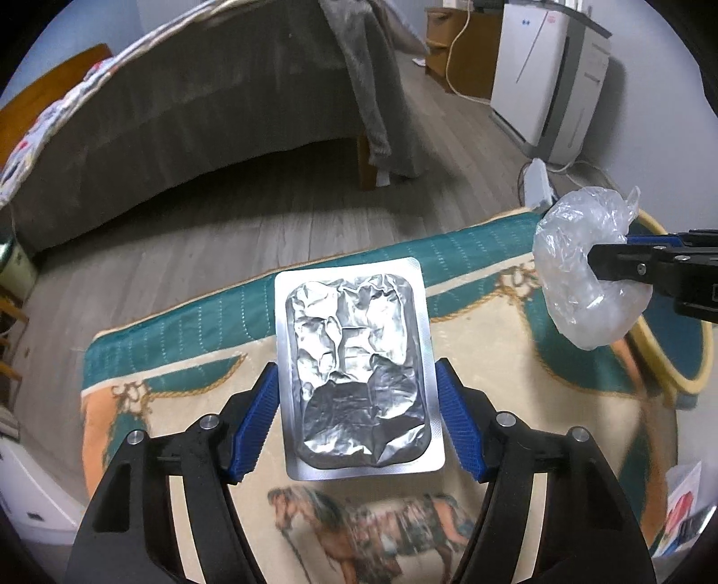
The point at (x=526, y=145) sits 72.3 cm from the camera.
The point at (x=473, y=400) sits 8.5 cm from the camera.
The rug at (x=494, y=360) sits 17.1 cm from the camera.
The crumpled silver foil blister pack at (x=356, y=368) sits 10.7 cm from the camera.
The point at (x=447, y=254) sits 20.3 cm from the camera.
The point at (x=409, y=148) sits 55.2 cm from the camera.
